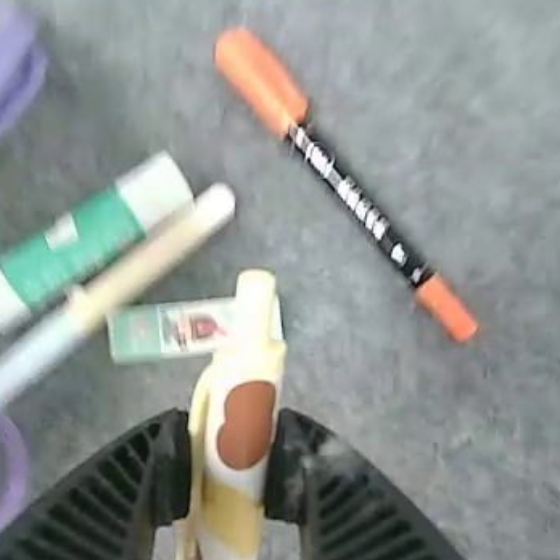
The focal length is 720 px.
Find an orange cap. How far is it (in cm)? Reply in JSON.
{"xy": [250, 65], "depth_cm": 26.0}
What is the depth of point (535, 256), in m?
0.277
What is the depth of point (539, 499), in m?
0.267
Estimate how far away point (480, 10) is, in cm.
28.4
